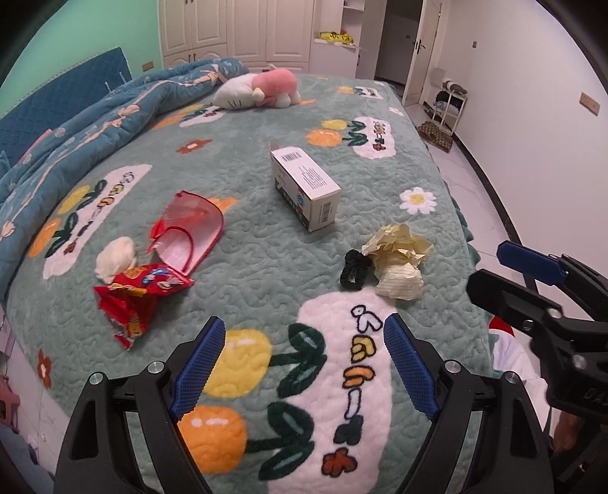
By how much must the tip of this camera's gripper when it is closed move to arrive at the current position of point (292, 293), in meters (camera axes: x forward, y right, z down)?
(0.120, -0.011, 0.000)

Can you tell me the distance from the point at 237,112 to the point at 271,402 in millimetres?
740

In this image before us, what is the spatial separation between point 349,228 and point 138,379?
11.38 inches

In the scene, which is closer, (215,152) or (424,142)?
(215,152)

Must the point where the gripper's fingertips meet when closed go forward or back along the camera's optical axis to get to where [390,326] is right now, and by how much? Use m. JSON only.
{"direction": "back", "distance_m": 0.021}

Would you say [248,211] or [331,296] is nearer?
[331,296]

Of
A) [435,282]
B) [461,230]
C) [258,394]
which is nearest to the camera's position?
[258,394]

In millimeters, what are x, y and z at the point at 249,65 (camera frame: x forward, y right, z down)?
(1576, -500, -1845)

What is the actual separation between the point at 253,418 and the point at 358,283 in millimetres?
175

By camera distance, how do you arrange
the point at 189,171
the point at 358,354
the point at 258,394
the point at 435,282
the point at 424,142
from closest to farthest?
the point at 258,394
the point at 358,354
the point at 435,282
the point at 189,171
the point at 424,142

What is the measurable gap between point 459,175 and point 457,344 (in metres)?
1.832

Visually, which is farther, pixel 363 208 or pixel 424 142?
pixel 424 142

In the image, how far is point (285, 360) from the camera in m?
0.205

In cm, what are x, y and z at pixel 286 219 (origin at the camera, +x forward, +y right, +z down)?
(31.8, -2.2, -5.8)

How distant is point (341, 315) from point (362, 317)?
0.072 ft

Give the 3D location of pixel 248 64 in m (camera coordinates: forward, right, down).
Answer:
(1.571, -0.512, -1.855)

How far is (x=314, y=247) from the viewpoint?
11.45 inches

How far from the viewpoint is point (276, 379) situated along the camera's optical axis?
0.194m

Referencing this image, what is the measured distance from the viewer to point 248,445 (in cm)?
15.6

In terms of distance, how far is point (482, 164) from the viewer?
4.744ft

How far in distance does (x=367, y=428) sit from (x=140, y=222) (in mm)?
416

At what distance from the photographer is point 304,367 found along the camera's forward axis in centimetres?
20.0

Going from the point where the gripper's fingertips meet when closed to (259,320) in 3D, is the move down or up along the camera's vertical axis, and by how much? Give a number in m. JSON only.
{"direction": "down", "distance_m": 0.025}

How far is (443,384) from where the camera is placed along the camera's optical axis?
0.212ft

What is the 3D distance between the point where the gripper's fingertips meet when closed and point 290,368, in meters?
0.095

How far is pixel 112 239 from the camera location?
287 millimetres

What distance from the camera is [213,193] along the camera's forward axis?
35.4 cm
